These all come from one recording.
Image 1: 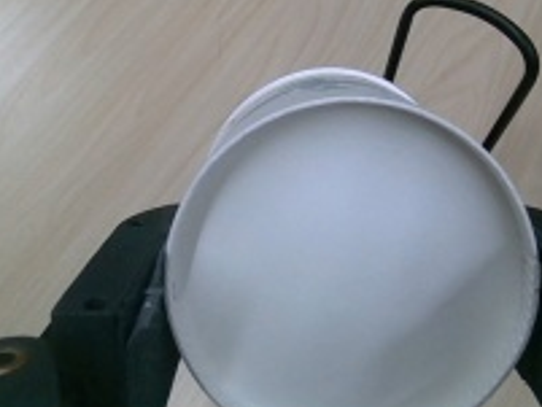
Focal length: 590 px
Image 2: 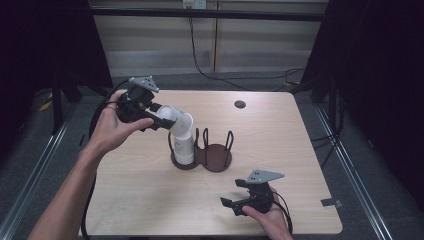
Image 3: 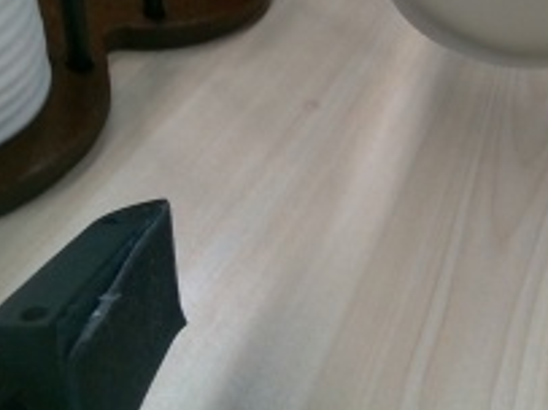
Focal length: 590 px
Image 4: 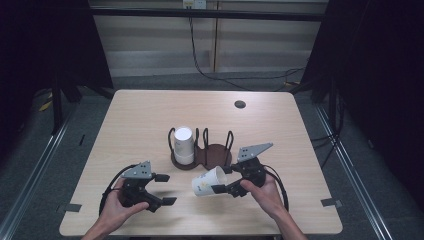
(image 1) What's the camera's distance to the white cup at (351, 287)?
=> Roughly 8.4 centimetres.
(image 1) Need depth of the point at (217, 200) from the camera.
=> Roughly 8.3 centimetres from the viewpoint.
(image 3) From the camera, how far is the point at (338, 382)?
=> It's 15.1 centimetres away.
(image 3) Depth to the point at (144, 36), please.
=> About 21.5 centimetres from the camera.
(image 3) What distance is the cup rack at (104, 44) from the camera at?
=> Estimated at 21.0 centimetres.
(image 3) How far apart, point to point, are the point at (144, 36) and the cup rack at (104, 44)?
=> I get 1.4 centimetres.
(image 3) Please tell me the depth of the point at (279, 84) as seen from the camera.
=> Depth: 21.8 centimetres.
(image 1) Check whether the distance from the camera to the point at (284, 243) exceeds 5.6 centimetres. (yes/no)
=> yes
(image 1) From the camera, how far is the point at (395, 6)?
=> It's 43.3 centimetres away.
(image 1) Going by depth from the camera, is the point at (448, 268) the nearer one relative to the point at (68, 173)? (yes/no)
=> yes
